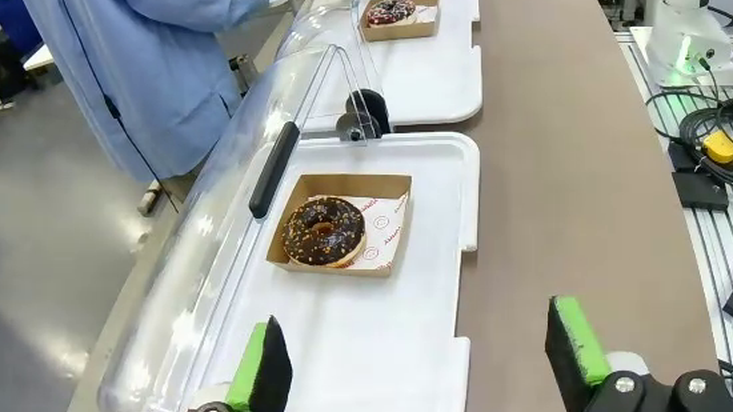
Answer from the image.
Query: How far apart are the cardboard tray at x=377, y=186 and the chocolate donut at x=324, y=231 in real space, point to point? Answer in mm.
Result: 90
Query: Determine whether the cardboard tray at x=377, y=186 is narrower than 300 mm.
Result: yes
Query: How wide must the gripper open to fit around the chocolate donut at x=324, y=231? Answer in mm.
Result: 94
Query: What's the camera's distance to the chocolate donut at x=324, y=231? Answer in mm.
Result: 542
